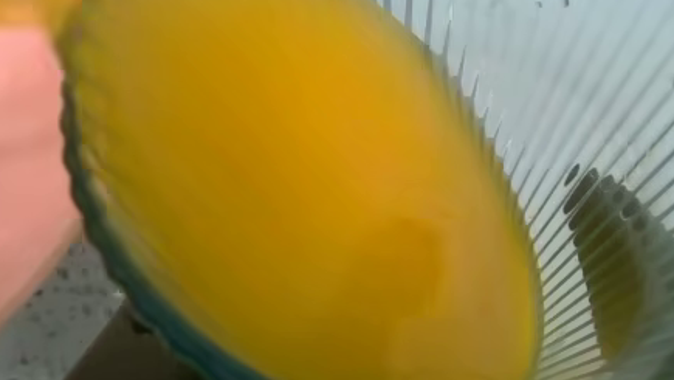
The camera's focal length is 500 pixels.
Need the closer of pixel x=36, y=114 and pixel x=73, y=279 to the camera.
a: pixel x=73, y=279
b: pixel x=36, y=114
b
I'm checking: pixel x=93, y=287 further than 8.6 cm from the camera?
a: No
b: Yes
b
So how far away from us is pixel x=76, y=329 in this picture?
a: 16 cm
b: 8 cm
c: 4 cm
a
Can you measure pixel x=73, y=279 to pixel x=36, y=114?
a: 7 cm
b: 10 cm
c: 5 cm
a
